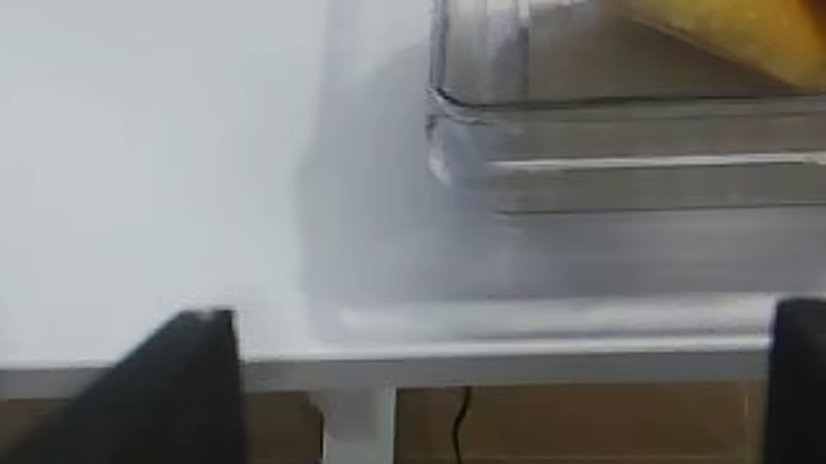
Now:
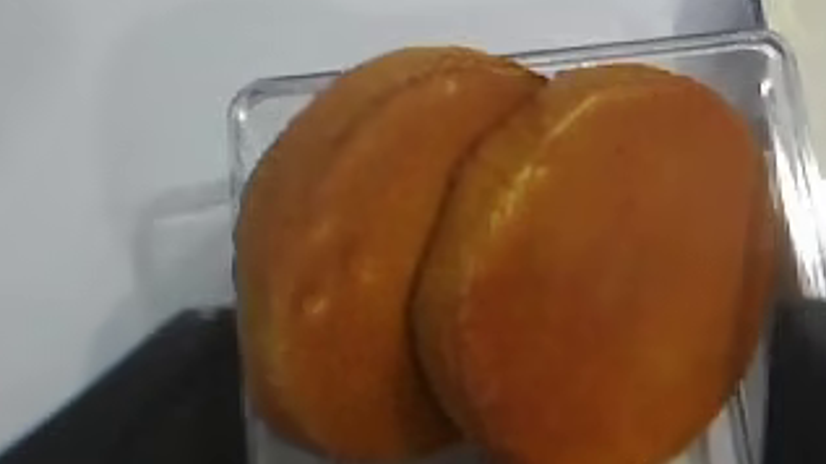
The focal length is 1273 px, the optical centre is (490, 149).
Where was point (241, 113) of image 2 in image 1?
out of view
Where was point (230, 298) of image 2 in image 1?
out of view
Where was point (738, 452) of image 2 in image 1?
out of view
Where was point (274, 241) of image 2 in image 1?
out of view
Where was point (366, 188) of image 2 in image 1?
out of view
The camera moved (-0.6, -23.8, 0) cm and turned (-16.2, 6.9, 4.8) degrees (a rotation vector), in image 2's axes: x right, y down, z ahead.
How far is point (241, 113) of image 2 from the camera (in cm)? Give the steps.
Match in image 1: out of view, so can't triangulate
Estimated depth ≈ 34.3 cm
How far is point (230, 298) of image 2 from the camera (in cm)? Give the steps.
Match in image 1: out of view, so can't triangulate
Estimated depth ≈ 33.0 cm
